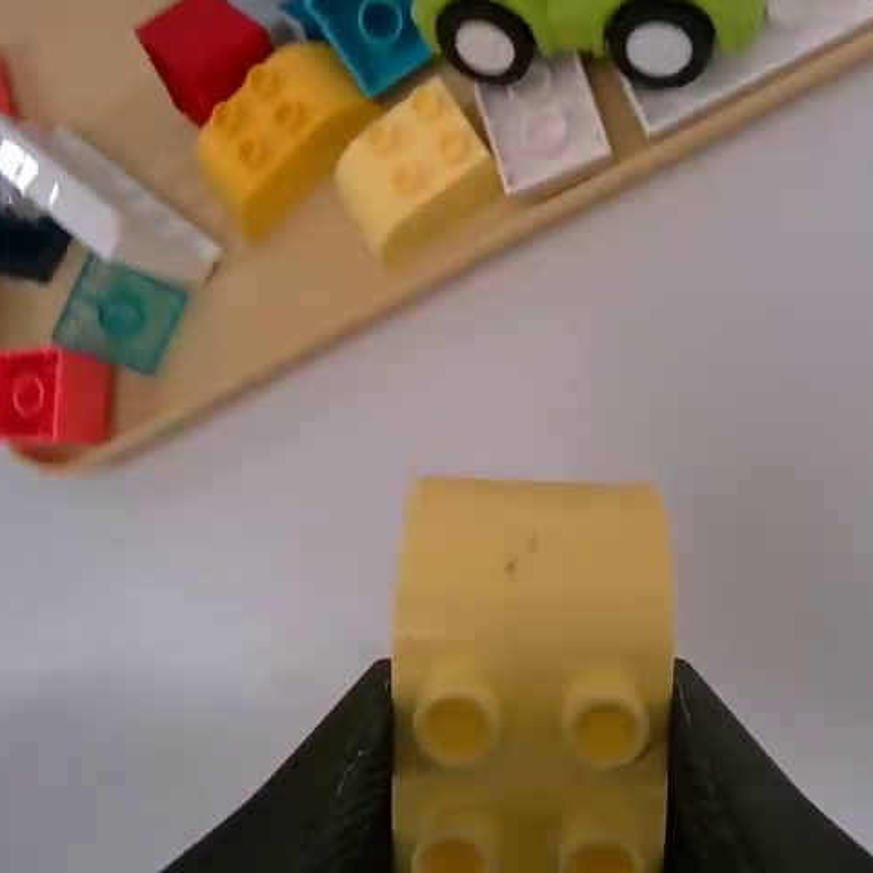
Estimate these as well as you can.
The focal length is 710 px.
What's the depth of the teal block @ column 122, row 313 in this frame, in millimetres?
The teal block @ column 122, row 313 sits about 240mm away.

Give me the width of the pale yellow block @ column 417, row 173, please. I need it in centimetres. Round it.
Looks like 4cm.

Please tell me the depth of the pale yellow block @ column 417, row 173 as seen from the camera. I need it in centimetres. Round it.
Around 20cm.

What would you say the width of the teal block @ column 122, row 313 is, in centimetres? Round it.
I'd put it at 4cm.

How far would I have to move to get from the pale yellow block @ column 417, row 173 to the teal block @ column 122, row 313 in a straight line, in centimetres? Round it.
~12cm

